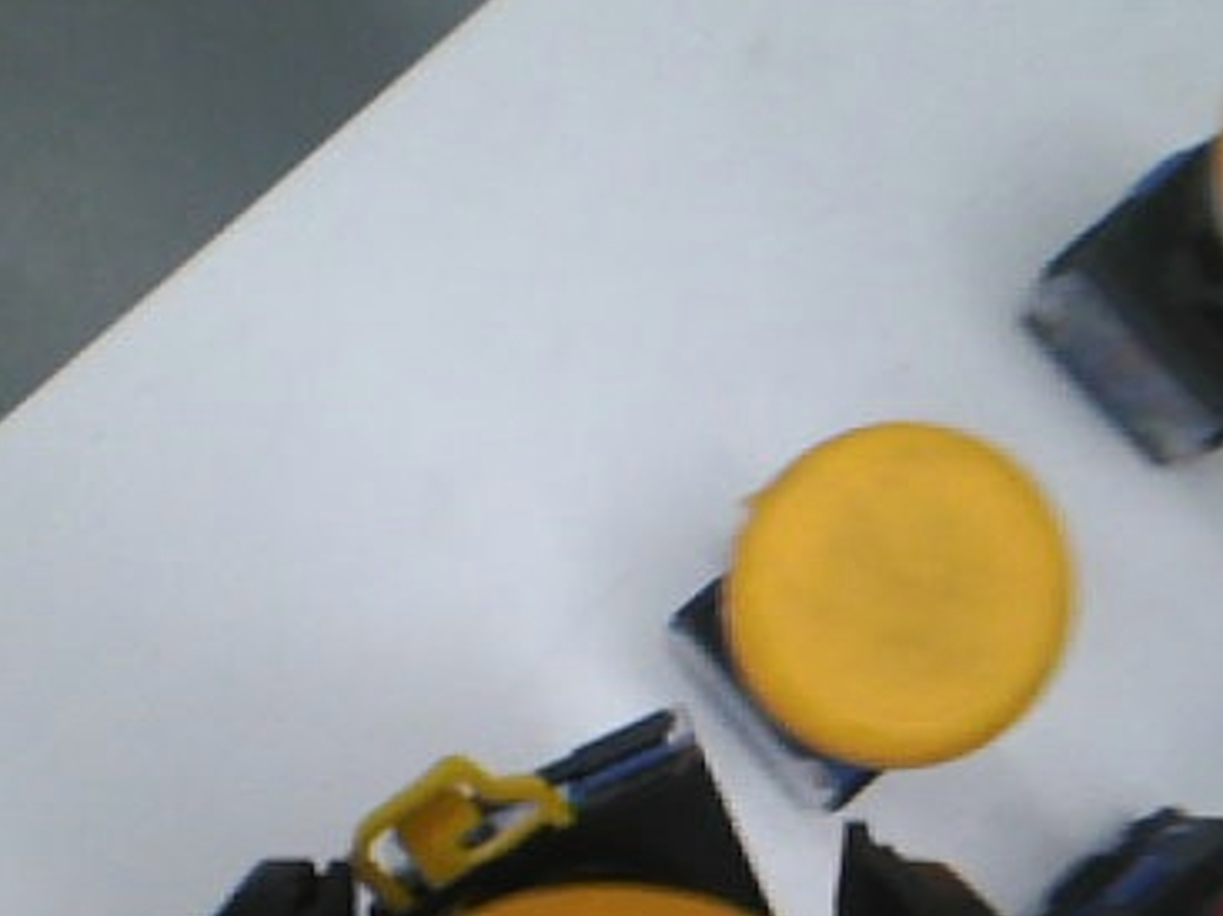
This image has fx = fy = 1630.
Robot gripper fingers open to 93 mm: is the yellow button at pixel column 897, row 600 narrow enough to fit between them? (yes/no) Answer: yes
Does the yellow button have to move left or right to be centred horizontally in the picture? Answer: left
